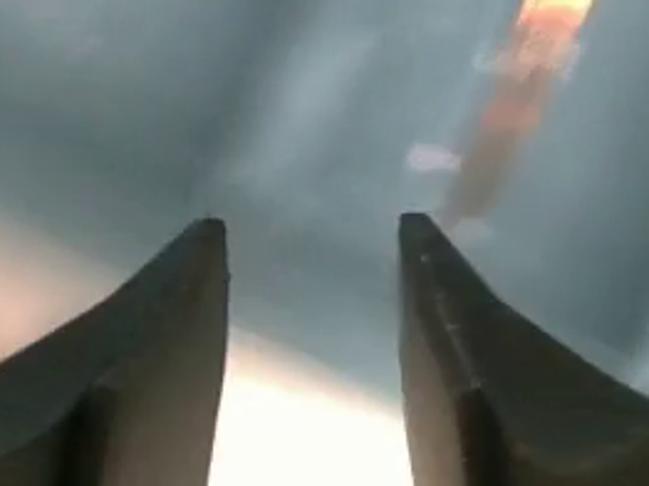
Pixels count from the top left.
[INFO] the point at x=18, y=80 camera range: 0.297 m
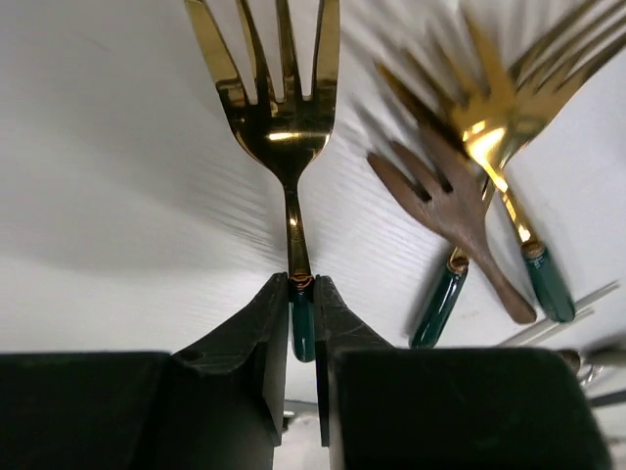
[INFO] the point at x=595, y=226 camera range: 0.151 m
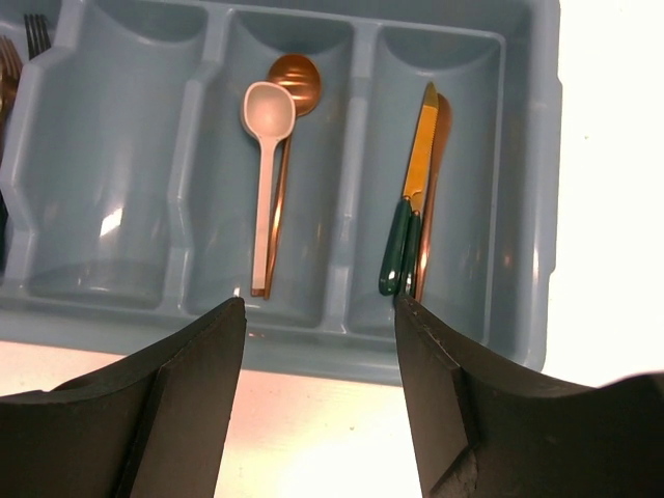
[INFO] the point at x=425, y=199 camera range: 0.356 m
